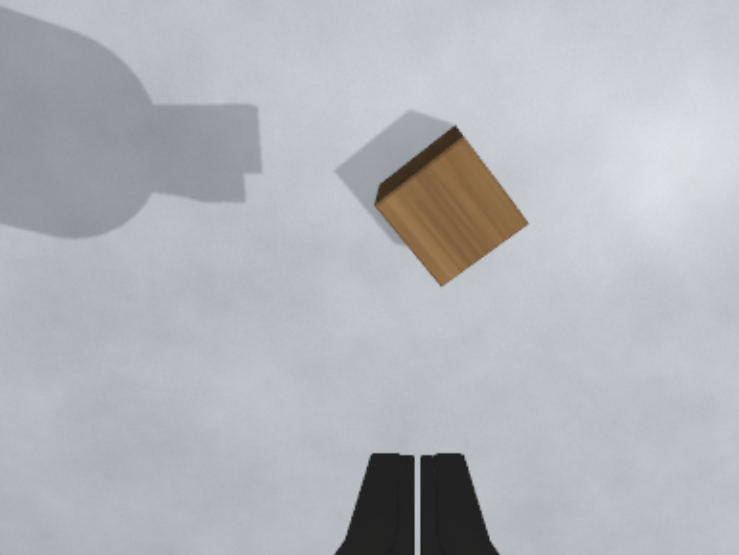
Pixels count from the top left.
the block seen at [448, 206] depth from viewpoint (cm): 17.9
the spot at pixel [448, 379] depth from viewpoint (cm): 24.0
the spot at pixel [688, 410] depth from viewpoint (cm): 23.7
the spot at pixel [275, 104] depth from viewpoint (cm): 20.5
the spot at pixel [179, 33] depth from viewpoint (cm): 19.9
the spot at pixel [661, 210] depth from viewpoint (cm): 20.9
